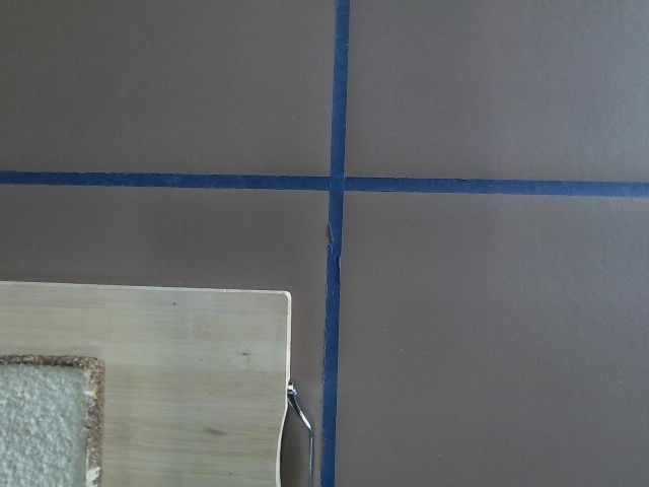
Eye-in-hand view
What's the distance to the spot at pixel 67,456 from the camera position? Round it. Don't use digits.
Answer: thirteen inches
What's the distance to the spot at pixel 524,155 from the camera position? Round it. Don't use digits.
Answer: thirteen inches
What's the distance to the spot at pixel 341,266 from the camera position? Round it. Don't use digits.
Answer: thirteen inches
